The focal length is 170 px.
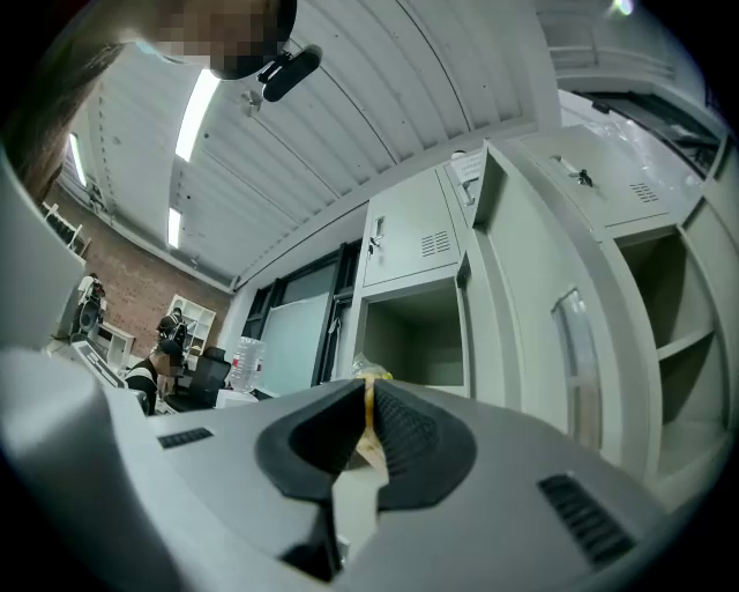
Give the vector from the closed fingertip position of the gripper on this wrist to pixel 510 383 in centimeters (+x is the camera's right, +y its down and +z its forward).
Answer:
(13.0, 2.6, 0.9)

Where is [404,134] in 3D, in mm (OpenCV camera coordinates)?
(306, -1335, 1160)

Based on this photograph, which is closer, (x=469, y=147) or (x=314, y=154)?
(x=469, y=147)

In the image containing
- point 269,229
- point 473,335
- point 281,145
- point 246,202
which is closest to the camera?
point 473,335

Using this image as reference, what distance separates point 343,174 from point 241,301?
3227 millimetres

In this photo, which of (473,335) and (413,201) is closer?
(473,335)

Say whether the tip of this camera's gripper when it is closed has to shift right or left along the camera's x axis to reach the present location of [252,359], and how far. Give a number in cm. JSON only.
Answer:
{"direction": "left", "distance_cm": 94.8}

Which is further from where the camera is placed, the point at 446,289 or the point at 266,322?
the point at 266,322

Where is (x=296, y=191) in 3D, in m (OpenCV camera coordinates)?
(-0.824, -1.145, 1.734)

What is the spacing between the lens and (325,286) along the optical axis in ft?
6.874

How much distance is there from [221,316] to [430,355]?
468.5cm

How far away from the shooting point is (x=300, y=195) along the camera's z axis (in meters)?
1.797

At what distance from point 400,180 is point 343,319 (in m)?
1.321

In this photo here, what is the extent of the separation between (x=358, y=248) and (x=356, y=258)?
0.128m

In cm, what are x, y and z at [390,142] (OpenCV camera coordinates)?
(19.4, -130.5, 123.9)

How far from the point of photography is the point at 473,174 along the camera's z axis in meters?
0.403

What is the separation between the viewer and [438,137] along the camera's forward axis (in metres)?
1.137

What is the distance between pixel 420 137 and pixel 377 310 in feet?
5.233

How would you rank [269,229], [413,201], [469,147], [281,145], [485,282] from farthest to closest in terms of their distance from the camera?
1. [269,229]
2. [281,145]
3. [469,147]
4. [413,201]
5. [485,282]

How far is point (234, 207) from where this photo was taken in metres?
1.874

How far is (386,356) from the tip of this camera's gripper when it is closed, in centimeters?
43.8

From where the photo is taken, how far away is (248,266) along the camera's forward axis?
126.54 inches

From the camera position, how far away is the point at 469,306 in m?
0.283

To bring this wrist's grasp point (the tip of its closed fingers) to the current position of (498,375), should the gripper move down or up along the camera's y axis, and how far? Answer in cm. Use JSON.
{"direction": "down", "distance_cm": 2.7}

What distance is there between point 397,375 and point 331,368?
0.981m

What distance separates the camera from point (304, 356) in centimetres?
170.5

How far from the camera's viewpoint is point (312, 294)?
7.198 feet
